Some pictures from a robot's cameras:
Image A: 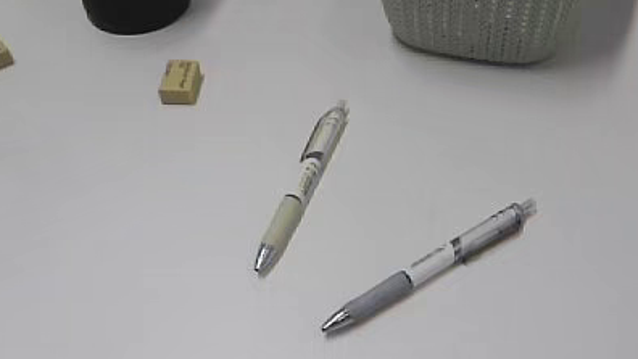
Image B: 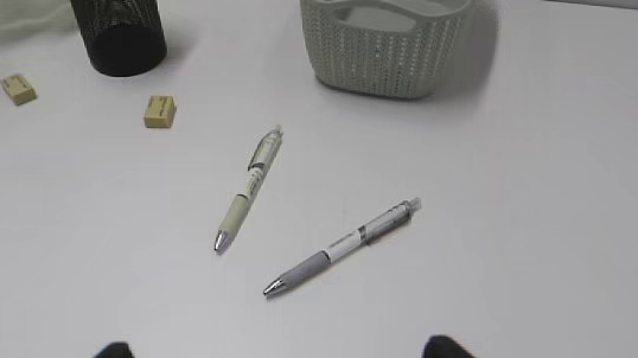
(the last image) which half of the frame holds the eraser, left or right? left
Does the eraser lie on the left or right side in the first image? left
